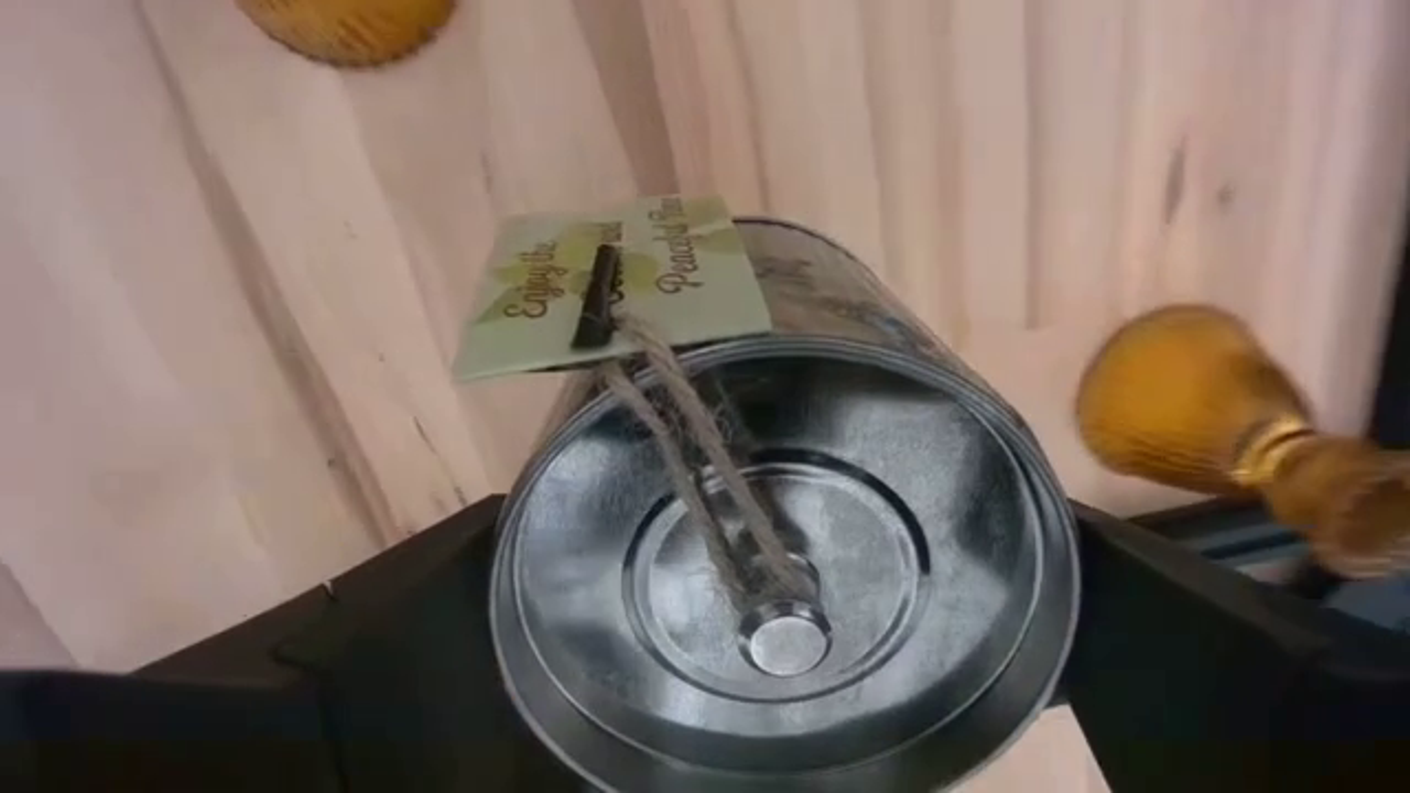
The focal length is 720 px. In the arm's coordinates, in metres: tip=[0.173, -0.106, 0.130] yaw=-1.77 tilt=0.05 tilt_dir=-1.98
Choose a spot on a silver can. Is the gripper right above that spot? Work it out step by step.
Silver can: at (785, 595)
Spot straight below the gripper: (768, 522)
Offset right in the picture ≈ 0.000 m
Offset up in the picture ≈ 0.001 m
Picture right, in the arm's axes = (cos(yaw), sin(yaw)) = (cos(-1.77), sin(-1.77)) = (-0.198, -0.980)
Picture up, in the arm's axes = (-sin(yaw), cos(yaw)) = (0.980, -0.198)
Move = offset right * picture right + offset up * picture up = 0.000 * (-0.198, -0.980) + 0.001 * (0.980, -0.198) = (0.001, 0.000) m
Target = tip + move = (0.173, -0.106) + (0.001, 0.000) = (0.174, -0.106) m
Distance to move = sqrt(0.001^2 + 0.000^2) = 0.001 m
Lined up (within 0.02 m)? 0.001 < 0.02, so yes
